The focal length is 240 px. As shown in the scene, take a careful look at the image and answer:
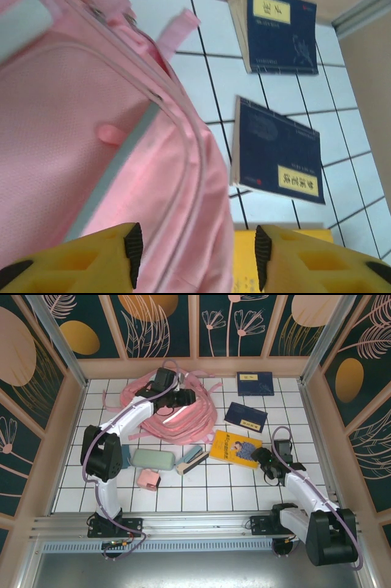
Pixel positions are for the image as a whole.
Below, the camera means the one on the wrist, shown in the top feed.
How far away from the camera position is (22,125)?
0.157 meters

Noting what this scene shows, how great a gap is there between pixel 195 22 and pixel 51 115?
0.846 feet

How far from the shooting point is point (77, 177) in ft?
0.561

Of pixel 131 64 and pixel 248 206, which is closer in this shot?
pixel 131 64

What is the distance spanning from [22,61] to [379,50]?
2.284 feet

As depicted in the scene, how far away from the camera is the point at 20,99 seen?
161mm

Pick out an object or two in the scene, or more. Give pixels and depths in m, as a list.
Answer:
- bag (73, 134): 0.172 m

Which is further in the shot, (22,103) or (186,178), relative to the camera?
(186,178)

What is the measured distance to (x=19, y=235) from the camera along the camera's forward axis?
146 mm

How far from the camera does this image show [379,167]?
0.537 meters

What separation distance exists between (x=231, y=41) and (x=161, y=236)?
313mm

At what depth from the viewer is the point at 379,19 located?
55.7 cm

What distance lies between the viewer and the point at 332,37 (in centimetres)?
55.2

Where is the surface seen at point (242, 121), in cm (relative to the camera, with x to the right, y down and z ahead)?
(6.7, -3.5, 34.4)

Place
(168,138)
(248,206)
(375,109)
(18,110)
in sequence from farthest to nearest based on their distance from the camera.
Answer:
(375,109)
(248,206)
(168,138)
(18,110)

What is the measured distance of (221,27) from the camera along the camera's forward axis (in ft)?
1.225

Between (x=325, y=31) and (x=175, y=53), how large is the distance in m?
0.412

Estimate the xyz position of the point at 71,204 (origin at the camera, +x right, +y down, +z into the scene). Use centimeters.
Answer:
(-8.6, 4.0, 16.8)
